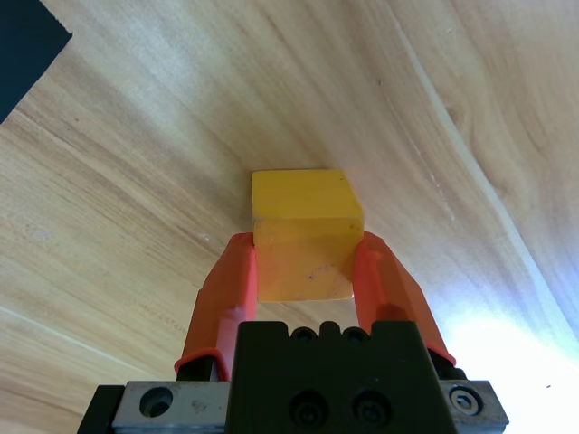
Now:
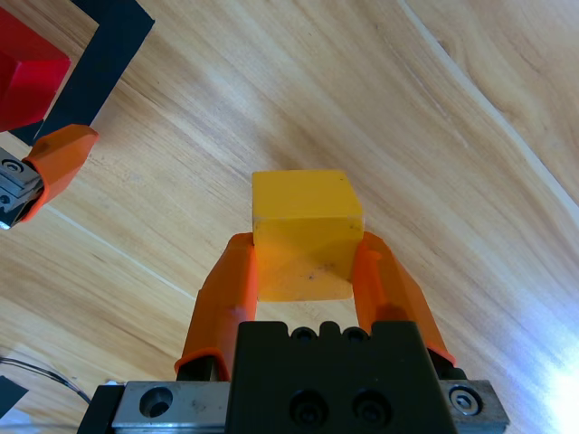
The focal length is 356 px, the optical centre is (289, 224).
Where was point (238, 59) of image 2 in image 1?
[196, 101]
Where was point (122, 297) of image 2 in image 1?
[25, 363]
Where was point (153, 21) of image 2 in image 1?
[69, 34]
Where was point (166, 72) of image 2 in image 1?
[90, 108]
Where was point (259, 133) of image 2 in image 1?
[217, 192]
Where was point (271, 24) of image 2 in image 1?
[246, 63]
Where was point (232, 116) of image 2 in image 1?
[182, 170]
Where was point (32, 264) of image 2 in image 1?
out of view
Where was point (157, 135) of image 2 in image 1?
[76, 185]
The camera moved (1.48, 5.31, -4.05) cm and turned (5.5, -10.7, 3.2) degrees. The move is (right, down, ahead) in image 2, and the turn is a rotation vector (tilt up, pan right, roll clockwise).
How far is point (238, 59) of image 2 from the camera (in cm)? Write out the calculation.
Same point in image 1: (196, 101)
Lens distortion: small
Without the rotation = (196, 101) rotated by (-5.5, 10.7, -3.2) degrees = (261, 145)
Disparity in y = 145 − 59 = 86 px
Pixels from centre = 145 − 224 = -79 px
Depth = (focal length × move down − pixels from centre × move ahead) ÷ disparity = (356 × 5.31 − (-79) × (-4.05)) ÷ 86 = (1890.36 − 319.95) ÷ 86 = 1570.41 ÷ 86 = 18.3 cm
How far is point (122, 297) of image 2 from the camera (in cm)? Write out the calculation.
Same point in image 1: (25, 363)
Lens distortion: small
Without the rotation = (25, 363) rotated by (-5.5, 10.7, -3.2) degrees = (116, 398)
Disparity in y = 398 − 297 = 101 px
Pixels from centre = 398 − 224 = 174 px
Depth = (focal length × move down − pixels from centre × move ahead) ÷ disparity = (356 × 5.31 − 174 × (-4.05)) ÷ 101 = (1890.36 − (-704.7)) ÷ 101 = 2595.06 ÷ 101 = 25.7 cm
